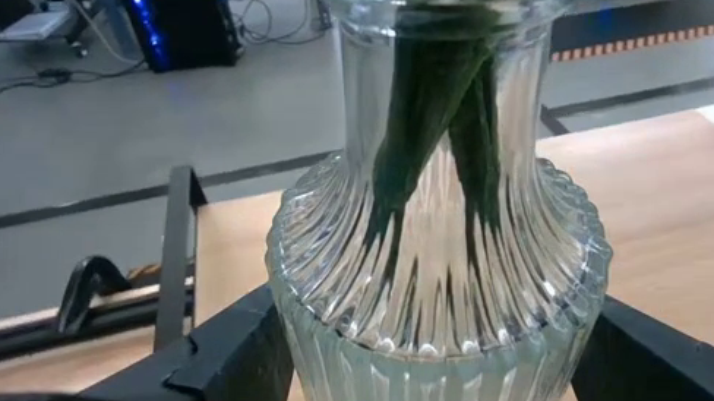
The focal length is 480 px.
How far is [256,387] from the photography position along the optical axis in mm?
82

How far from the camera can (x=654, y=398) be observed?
6.8 cm

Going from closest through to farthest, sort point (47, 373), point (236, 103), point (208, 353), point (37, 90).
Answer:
point (208, 353) < point (47, 373) < point (236, 103) < point (37, 90)

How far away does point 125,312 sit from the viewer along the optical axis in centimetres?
41.0

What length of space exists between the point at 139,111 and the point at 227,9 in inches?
27.38

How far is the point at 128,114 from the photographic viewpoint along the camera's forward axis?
2387mm

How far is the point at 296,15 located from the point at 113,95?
1.145 metres

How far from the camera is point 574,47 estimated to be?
247.5cm

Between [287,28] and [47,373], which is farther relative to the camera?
[287,28]

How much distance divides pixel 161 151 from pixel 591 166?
210.2 cm

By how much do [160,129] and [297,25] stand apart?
1.081 m

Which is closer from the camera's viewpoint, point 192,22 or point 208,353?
point 208,353

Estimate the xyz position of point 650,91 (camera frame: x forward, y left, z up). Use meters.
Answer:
(2.120, -1.366, 0.508)

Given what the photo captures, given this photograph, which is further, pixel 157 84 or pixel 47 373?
pixel 157 84

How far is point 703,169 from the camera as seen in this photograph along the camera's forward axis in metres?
0.281

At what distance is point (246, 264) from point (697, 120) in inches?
12.67

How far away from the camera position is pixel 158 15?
2.480m

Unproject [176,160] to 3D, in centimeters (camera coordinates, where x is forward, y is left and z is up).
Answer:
(207.9, 76.2, 16.8)

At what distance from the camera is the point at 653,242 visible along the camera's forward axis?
24.1cm

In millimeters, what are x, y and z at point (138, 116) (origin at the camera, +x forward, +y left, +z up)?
(2368, 1043, 400)

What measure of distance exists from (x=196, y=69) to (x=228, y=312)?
111.17 inches

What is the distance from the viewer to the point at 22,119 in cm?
243.4

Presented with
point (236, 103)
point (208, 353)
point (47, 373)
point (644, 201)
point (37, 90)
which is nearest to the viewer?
point (208, 353)
